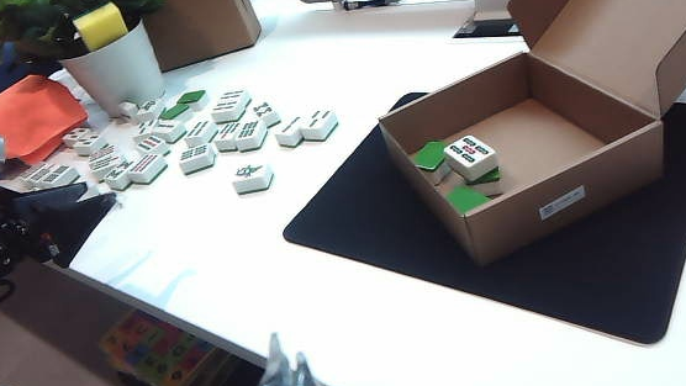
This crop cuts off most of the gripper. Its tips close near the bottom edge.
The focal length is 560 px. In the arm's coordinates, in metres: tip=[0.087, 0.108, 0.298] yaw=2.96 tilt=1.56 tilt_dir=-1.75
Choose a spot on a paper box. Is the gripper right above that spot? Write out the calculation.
Paper box: at (582, 185)
Going straight down, the gripper lands: below the picture
Error right in the picture ≈ 0.134 m
Error up in the picture ≈ 0.321 m
Picture right, in the arm's axes = (cos(yaw), sin(yaw)) = (cos(2.96), sin(2.96)) = (-0.984, 0.181)
Picture up, in the arm's axes = (-sin(yaw), cos(yaw)) = (-0.181, -0.984)
Move = error right × picture right + error up × picture up = 0.134 × (-0.984, 0.181) + 0.321 × (-0.181, -0.984) = (-0.190, -0.292) m
New position = tip + move = (0.087, 0.108) + (-0.190, -0.292) = (-0.103, -0.184) m
Length of the move = √((-0.190)² + (-0.292)²) = 0.348 m
Lined up (within 0.02 m)? 0.348 ≥ 0.02, so no
